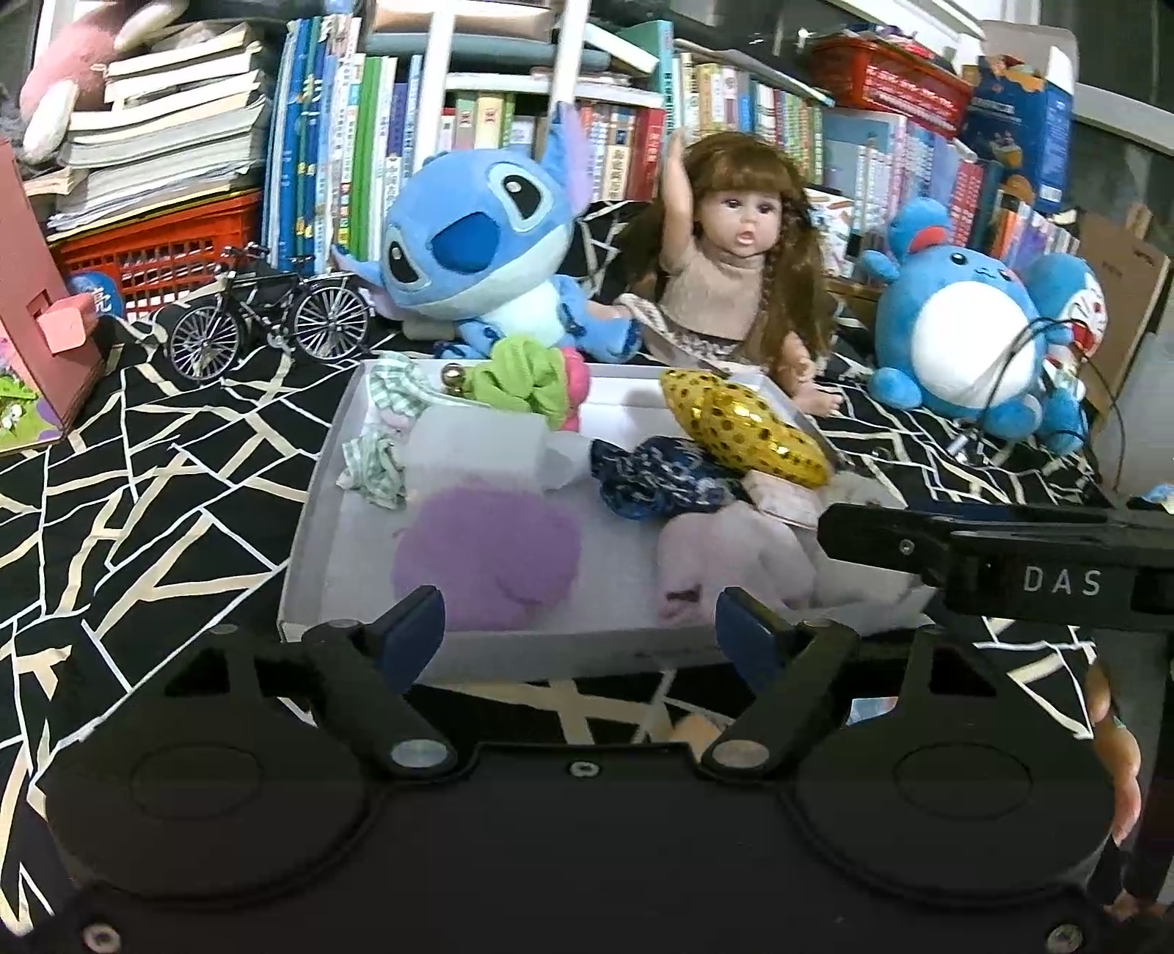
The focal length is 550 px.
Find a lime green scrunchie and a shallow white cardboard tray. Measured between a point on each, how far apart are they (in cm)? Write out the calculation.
Lime green scrunchie: at (523, 376), depth ≈ 29.7 cm
Shallow white cardboard tray: at (332, 531), depth ≈ 24.8 cm
Gap in the image plane ≈ 12.2 cm
Depth gap = 29.7 − 24.8 = 4.9 cm
Total distance = √(gap in the image plane² + depth gap²) = √(12.2² + 4.9²) = 13.1 cm
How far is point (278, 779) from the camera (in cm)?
4.7
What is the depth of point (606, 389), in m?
0.392
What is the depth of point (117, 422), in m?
0.301
